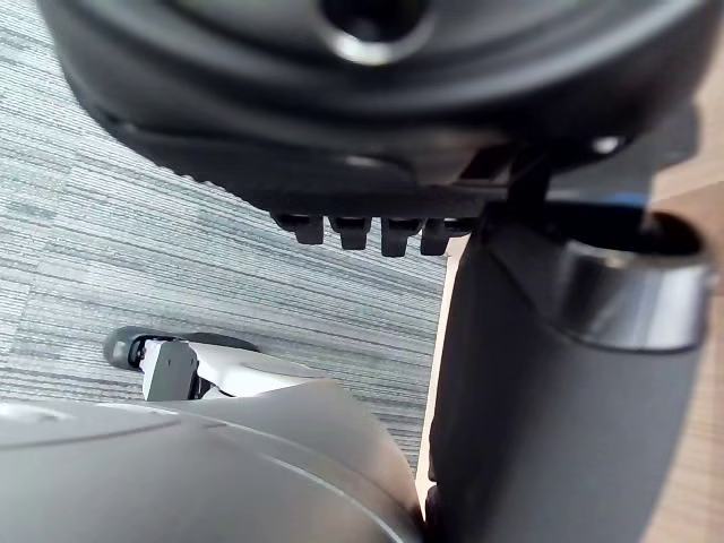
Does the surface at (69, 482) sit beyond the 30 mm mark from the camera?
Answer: yep
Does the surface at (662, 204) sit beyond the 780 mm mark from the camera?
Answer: nope
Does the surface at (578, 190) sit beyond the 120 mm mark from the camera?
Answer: nope
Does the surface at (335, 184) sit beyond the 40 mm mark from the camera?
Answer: yep
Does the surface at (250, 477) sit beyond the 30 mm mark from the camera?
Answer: yep
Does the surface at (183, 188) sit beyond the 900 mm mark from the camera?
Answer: nope
